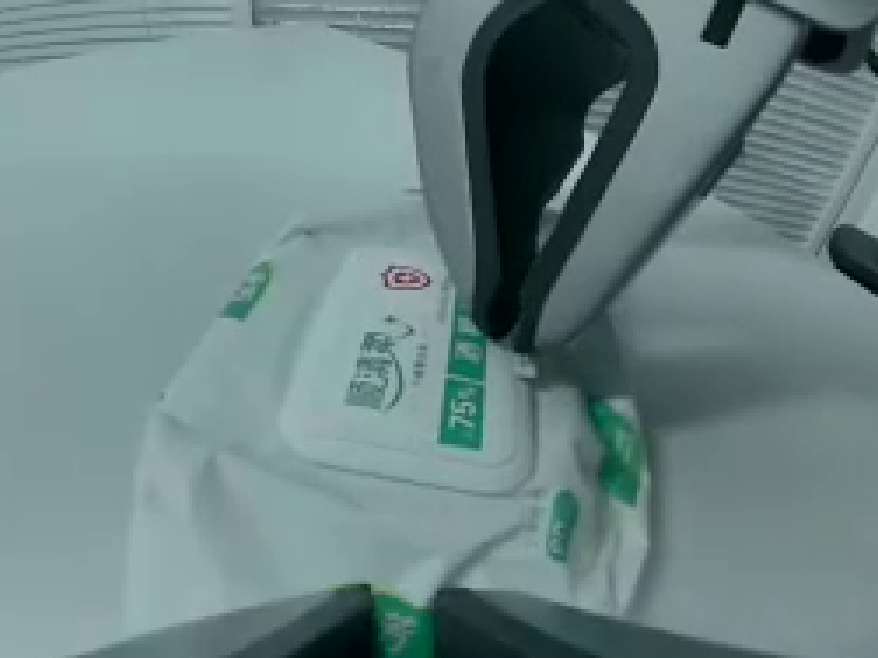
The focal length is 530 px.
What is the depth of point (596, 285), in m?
0.130
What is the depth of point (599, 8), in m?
0.110
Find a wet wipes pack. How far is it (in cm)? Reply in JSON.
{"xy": [390, 435], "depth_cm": 13.3}
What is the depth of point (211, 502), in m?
0.118
